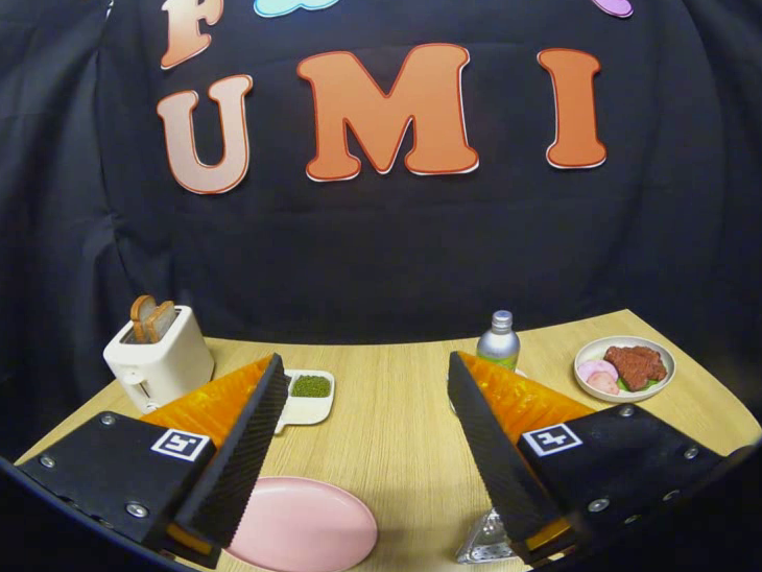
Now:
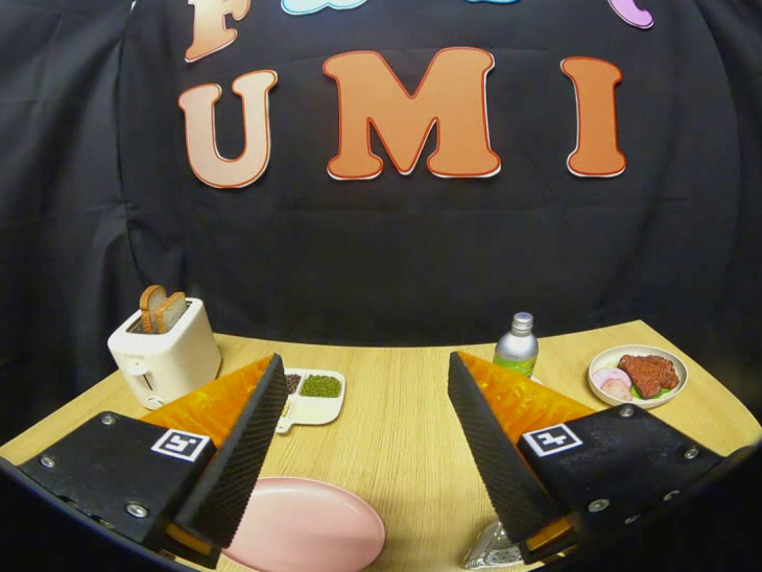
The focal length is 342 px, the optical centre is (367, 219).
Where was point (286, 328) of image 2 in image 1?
[276, 329]
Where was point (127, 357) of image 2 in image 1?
[123, 367]
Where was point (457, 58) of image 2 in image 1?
[432, 55]
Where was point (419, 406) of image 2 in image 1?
[407, 403]
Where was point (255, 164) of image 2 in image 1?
[235, 169]
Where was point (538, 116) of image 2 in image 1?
[515, 110]
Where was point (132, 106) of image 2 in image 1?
[111, 116]
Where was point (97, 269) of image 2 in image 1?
[88, 280]
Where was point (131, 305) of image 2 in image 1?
[122, 316]
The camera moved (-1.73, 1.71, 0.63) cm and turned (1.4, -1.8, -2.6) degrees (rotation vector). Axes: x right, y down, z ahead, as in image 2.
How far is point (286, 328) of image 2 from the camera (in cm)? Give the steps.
Match in image 1: (276, 329)
Lens distortion: too large to triangulate
Depth by eye ≈ 84.0 cm
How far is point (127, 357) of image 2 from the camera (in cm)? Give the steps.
Match in image 1: (123, 367)
Lens distortion: too large to triangulate
Depth by eye ≈ 35.9 cm
